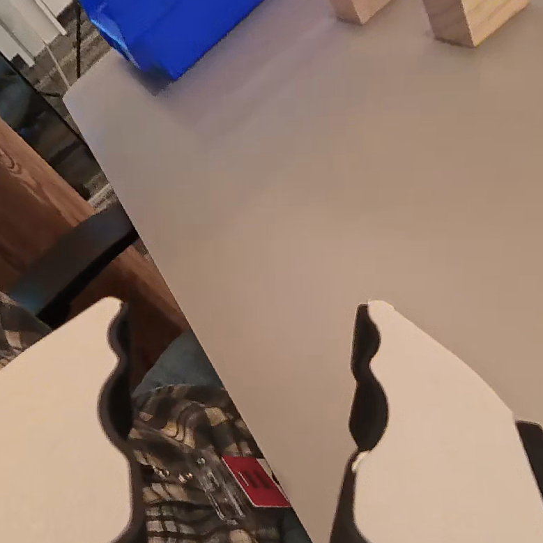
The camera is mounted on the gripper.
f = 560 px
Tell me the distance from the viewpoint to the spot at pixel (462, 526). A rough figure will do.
The camera is 7 cm from the spot at pixel (462, 526).
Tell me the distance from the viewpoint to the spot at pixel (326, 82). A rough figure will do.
The camera is 42 cm from the spot at pixel (326, 82).
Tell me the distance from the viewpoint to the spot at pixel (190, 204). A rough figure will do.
The camera is 42 cm from the spot at pixel (190, 204).
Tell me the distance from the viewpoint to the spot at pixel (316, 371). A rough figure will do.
The camera is 26 cm from the spot at pixel (316, 371).
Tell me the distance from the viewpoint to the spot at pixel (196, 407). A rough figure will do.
The camera is 46 cm from the spot at pixel (196, 407).
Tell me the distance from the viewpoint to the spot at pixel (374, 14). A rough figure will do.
The camera is 45 cm from the spot at pixel (374, 14).
